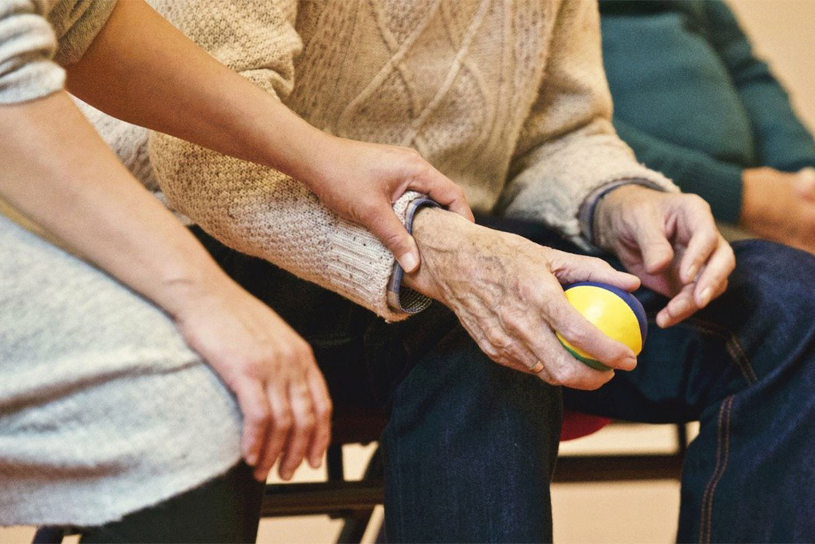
Verify: width of the yellow and blue ball at pixel [607, 316] > 30 millimetres? (yes/no)
yes
